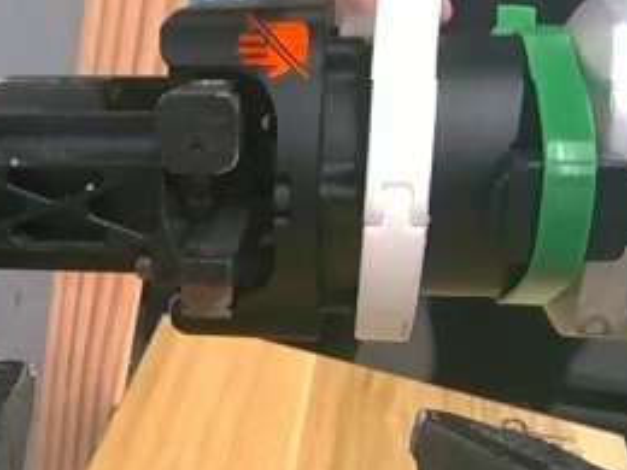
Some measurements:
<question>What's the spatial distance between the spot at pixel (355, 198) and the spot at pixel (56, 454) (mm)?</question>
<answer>474</answer>
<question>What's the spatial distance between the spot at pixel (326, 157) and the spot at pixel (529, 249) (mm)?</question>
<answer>34</answer>
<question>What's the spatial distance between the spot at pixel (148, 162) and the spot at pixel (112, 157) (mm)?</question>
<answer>6</answer>
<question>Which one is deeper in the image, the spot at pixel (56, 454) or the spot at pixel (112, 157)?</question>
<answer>spot at pixel (56, 454)</answer>
